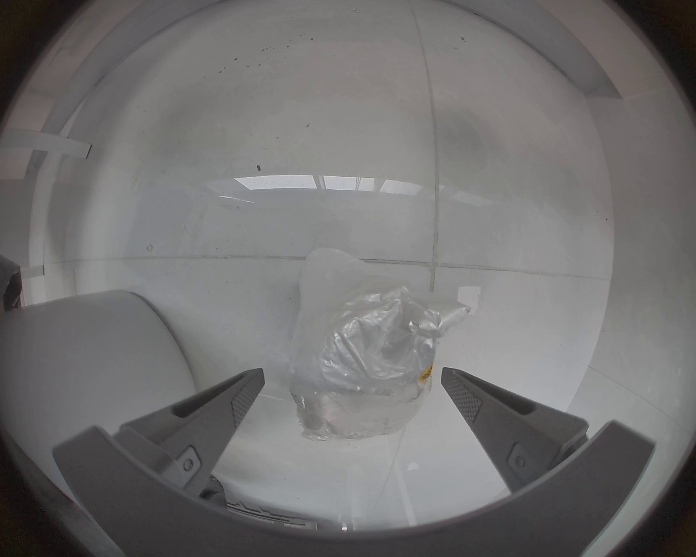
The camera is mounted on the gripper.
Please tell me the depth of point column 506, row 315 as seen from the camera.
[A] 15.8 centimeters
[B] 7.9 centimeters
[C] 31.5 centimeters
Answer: A
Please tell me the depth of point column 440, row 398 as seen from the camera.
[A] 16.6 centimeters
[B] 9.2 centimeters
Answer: A
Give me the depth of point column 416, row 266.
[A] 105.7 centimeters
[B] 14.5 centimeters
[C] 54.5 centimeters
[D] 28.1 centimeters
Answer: B
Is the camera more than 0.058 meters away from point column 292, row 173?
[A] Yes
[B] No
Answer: A
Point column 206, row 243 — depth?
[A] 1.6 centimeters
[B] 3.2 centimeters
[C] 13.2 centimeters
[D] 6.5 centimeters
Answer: C
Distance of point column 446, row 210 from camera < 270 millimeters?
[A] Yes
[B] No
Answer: A
